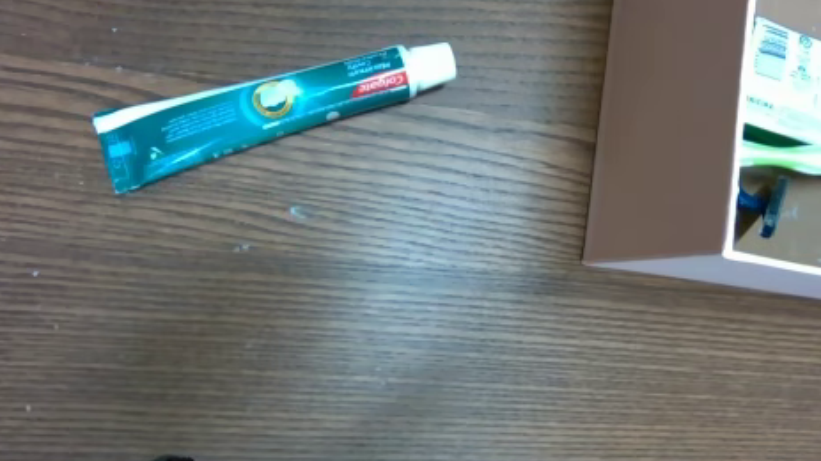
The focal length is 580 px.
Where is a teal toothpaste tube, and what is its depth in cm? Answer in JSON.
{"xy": [165, 135], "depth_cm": 22.6}
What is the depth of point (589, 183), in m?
0.282
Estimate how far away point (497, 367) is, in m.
0.271
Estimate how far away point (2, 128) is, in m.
0.222
